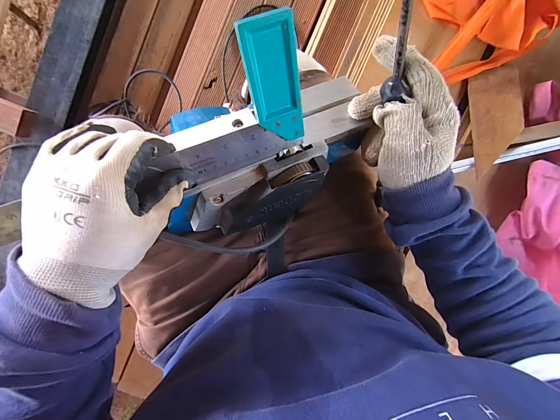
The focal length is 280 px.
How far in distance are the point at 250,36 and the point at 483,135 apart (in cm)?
48.1

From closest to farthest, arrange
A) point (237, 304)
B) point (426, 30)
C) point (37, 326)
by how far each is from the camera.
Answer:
point (37, 326)
point (237, 304)
point (426, 30)

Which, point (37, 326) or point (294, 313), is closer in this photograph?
point (37, 326)

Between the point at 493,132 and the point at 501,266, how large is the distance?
31.6cm

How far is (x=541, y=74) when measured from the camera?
0.50 metres

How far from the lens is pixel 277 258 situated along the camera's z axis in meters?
0.35

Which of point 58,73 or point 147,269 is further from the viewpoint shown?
point 58,73

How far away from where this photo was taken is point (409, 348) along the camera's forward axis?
0.25m

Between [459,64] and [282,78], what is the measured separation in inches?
18.15

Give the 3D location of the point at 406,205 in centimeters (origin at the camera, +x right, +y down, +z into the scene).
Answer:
(12.7, -0.5, 28.2)

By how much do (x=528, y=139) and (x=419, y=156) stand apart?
0.39 meters

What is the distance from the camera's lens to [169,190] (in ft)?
0.73

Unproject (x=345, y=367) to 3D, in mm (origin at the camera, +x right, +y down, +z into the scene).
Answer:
(56, 136, 239)

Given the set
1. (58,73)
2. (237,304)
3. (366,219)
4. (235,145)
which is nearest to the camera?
(235,145)

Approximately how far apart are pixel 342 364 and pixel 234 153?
0.21 m

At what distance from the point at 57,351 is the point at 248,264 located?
0.20 m

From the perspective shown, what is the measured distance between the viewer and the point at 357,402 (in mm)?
196

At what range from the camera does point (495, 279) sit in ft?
0.92

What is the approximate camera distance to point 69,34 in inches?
26.28

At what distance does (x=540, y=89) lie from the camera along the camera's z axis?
0.49 meters

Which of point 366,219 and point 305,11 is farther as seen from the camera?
point 305,11

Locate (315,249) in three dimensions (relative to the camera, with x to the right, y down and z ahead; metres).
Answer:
(0.046, 0.051, 0.358)

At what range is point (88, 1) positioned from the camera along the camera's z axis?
0.66 metres
